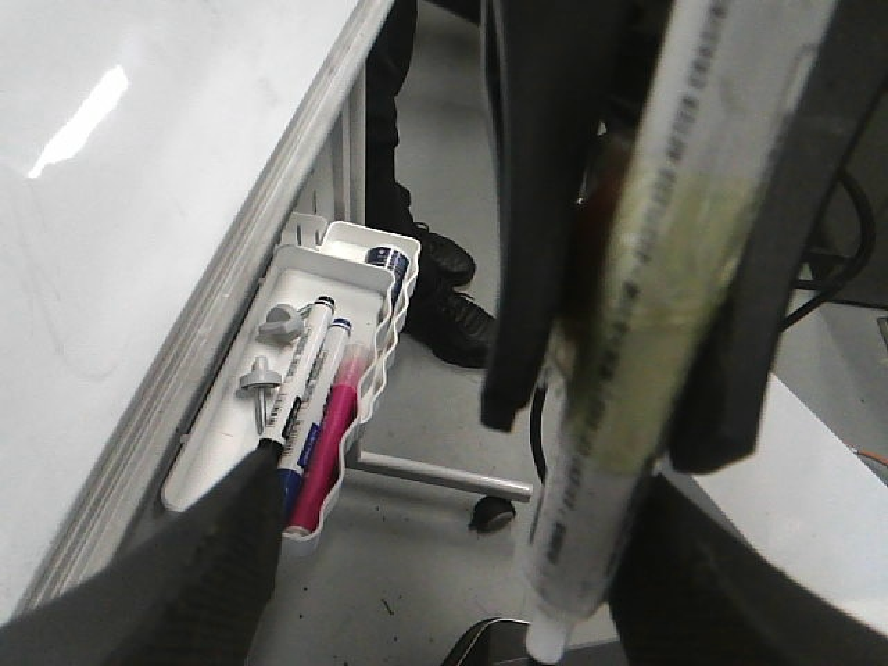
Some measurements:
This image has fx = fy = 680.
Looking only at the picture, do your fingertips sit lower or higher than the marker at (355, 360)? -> In the picture, the fingertips appear lower than the marker at (355, 360).
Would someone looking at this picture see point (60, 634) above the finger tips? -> No.
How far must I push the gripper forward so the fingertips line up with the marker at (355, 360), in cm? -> The marker at (355, 360): 30.5 cm.
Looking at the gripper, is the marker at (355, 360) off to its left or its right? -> Pretty sure it's left.
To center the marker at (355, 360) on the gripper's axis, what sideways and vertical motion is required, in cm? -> Move 5.3 cm left and 11.6 cm down.
